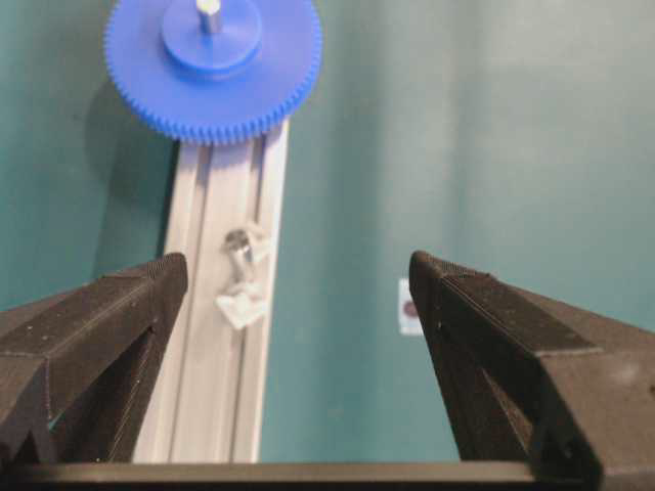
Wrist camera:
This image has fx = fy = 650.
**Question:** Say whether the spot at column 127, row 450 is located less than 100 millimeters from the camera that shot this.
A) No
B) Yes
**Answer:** A) No

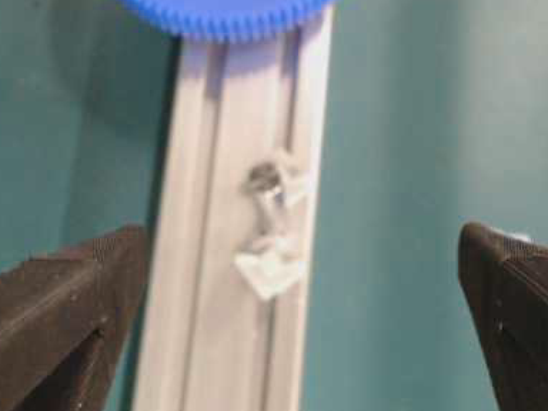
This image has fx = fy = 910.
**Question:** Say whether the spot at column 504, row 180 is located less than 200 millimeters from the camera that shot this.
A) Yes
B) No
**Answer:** B) No

